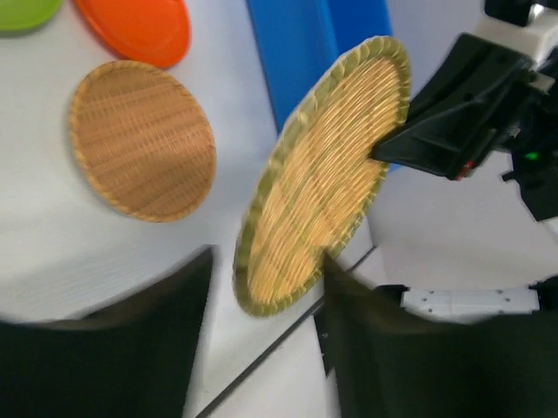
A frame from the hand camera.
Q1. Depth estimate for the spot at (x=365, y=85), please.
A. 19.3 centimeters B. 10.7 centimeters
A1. A.

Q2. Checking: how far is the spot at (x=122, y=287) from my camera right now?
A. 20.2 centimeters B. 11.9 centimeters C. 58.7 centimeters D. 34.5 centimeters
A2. D.

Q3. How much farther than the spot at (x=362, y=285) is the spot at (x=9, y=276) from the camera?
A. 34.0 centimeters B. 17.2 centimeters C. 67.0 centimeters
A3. B.

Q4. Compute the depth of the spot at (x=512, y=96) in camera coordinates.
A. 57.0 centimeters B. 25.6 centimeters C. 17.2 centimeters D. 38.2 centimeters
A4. B.

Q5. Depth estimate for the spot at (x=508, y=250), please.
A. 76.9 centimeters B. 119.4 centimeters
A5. A.

